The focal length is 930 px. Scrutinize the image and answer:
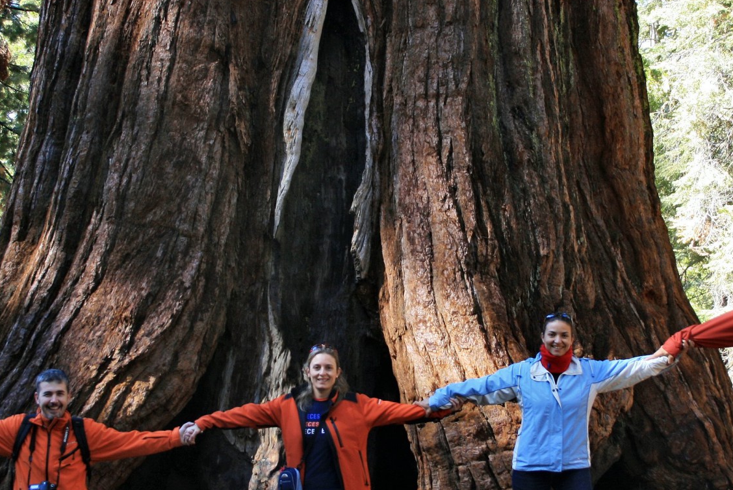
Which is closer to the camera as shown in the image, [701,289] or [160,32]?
[160,32]

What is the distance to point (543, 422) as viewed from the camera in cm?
483

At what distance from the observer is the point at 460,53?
21.5 feet

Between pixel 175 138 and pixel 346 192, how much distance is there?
1.27 m

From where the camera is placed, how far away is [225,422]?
16.3 feet

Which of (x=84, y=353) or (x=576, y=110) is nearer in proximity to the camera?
(x=84, y=353)

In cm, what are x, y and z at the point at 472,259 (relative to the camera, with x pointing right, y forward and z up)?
(71, 614, -10)

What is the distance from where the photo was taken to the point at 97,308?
611cm

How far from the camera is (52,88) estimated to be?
271 inches

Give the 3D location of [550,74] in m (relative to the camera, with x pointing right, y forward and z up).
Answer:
(1.39, 6.96, 1.28)

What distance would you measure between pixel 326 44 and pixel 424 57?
3.01 feet

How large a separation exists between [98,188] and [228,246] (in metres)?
0.96

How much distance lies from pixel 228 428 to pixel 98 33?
327cm

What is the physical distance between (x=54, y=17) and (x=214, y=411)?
3.16m

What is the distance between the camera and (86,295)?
6.15m

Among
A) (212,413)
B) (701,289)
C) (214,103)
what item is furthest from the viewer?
(701,289)

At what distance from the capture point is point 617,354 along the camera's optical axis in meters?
6.95

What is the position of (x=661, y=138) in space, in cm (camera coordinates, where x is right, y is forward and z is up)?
(705, 2188, 252)

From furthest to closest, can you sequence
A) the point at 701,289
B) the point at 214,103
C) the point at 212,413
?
the point at 701,289
the point at 214,103
the point at 212,413

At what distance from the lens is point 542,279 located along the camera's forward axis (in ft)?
20.9

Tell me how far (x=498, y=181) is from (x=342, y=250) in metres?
1.24

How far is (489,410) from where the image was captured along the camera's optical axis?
18.7 feet

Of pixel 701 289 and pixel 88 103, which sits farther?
pixel 701 289
